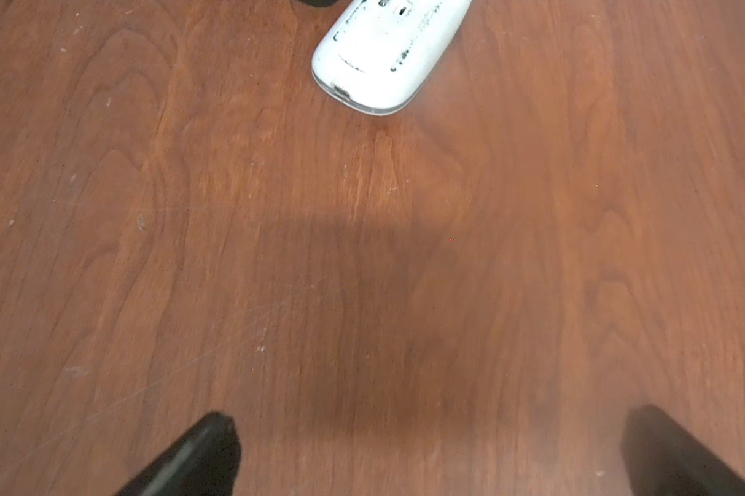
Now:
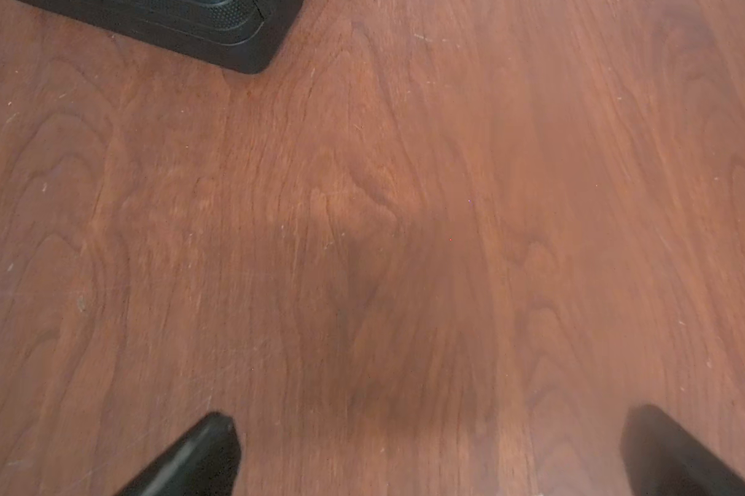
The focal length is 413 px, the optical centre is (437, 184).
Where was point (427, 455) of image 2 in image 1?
[484, 414]
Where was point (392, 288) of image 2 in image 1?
[456, 241]
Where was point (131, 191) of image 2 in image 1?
[193, 114]
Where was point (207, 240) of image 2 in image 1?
[268, 171]
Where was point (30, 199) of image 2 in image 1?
[94, 112]
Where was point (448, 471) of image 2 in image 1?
[505, 434]
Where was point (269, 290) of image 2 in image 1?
[330, 228]
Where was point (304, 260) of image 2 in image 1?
[366, 202]
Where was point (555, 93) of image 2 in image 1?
[640, 57]
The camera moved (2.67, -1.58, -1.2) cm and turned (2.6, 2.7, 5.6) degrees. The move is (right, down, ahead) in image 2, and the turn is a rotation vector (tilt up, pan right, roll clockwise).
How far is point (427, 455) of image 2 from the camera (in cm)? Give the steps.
In image 1: (484, 414)
Lens distortion: small, but non-square pixels can throw off triangulation
Depth by eye ~ 19.0 cm
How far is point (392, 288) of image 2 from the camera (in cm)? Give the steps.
In image 1: (456, 241)
Lens distortion: small
Without the rotation = (456, 241) rotated by (-2.6, -2.7, -5.6) degrees = (443, 259)
Disparity in x = 443 - 392 = 51 px
Pixels from centre = 443 - 437 = 6 px
Depth = (focal length * move right - pixels from centre * move ahead) / disparity = (413 * 2.67 - 6 * (-1.2)) / 51 = (1102.71 - (-7.2)) / 51 = 1109.91 / 51 = 21.8 cm
